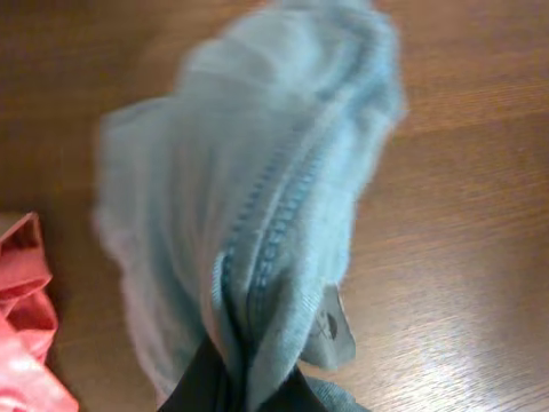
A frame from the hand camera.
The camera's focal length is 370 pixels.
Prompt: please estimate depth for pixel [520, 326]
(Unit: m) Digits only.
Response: 0.34

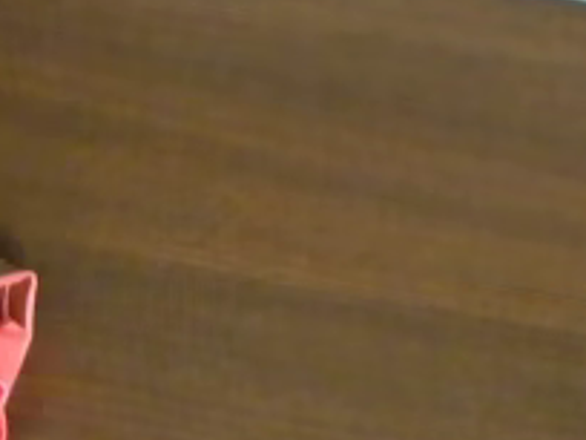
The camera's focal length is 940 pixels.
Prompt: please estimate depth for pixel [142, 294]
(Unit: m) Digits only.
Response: 0.38

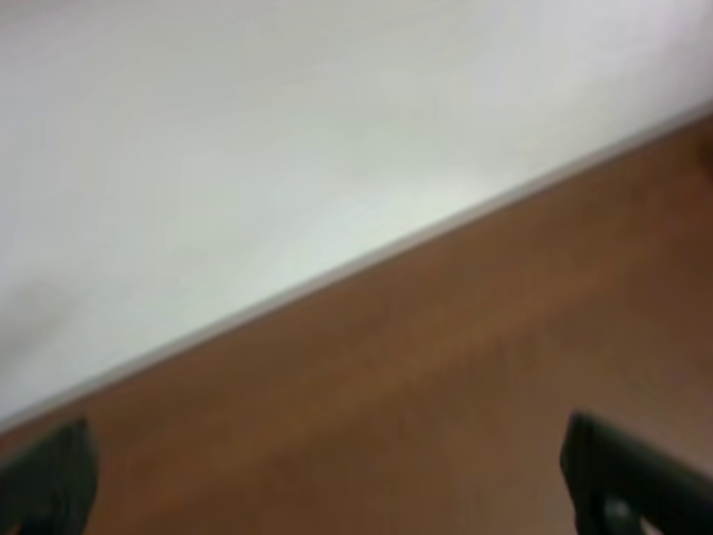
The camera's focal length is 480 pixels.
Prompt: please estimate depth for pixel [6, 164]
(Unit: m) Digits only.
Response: 0.27

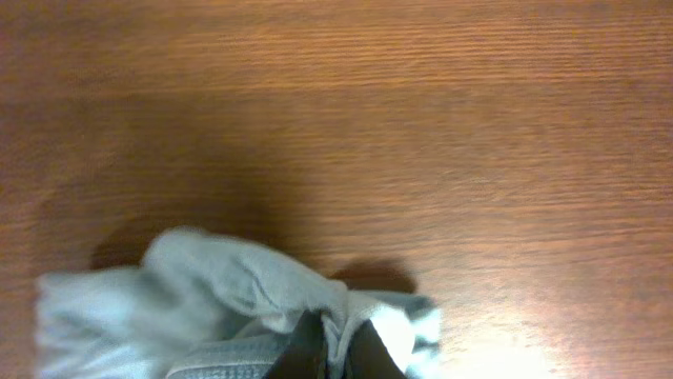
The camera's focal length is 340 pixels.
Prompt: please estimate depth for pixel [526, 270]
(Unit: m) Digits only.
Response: 0.19

